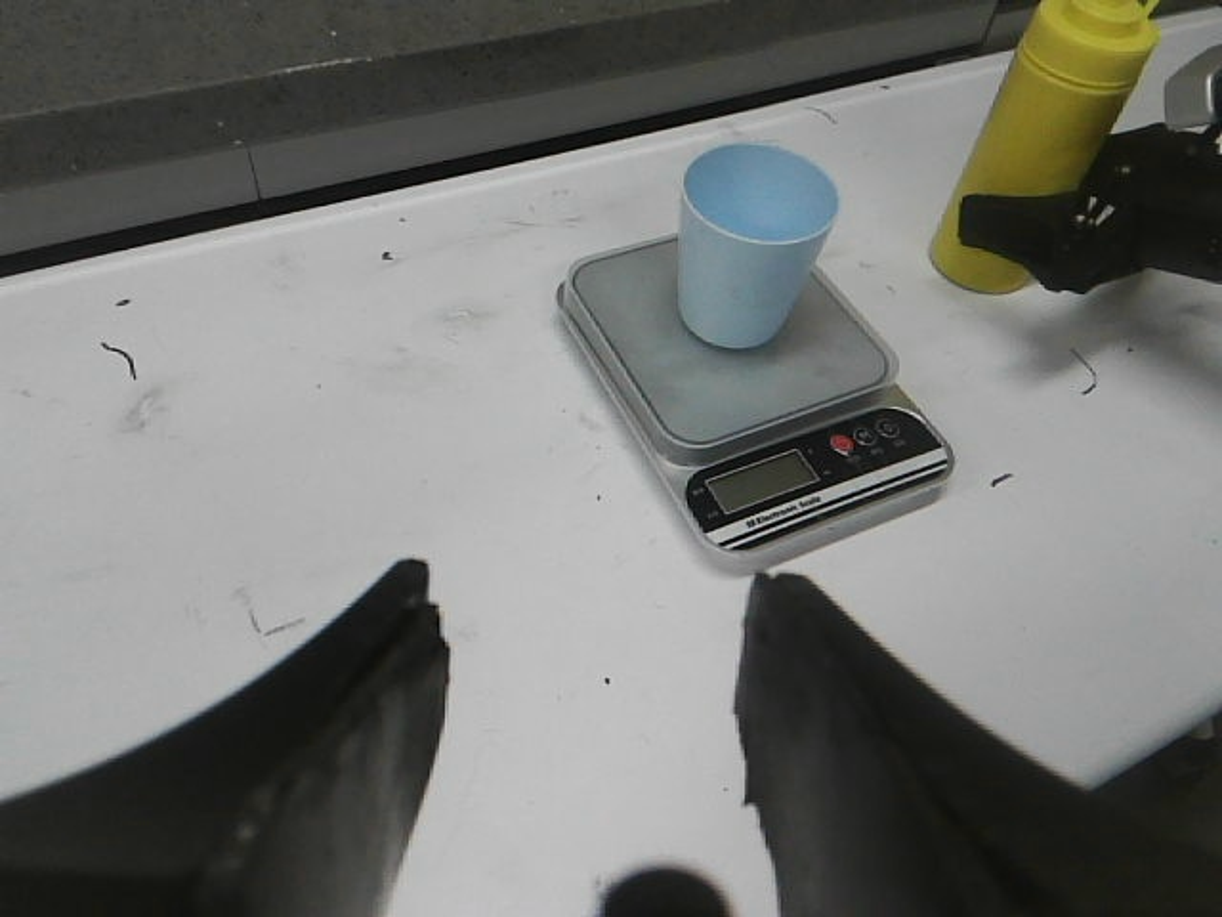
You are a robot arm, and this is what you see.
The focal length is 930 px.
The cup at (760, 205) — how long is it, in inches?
~3.9 in
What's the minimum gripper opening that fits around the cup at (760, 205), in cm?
~6.6 cm
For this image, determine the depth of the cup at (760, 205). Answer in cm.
~47.4 cm
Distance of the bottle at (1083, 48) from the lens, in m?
~0.466 m
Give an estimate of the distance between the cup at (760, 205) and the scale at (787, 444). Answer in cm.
~12.1 cm
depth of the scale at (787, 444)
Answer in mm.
~470 mm
